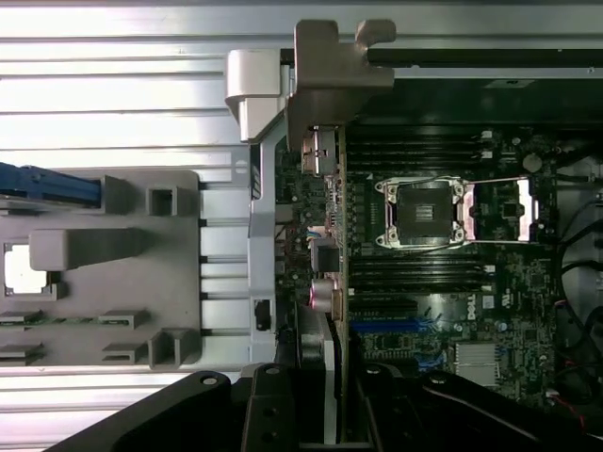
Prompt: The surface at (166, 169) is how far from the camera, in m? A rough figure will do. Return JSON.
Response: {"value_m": 0.40}

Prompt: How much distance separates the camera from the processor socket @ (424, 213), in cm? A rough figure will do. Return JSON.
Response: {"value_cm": 38}

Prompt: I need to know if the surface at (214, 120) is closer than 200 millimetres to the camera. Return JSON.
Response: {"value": false}

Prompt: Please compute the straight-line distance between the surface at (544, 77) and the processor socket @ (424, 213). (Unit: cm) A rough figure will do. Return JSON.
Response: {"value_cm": 17}

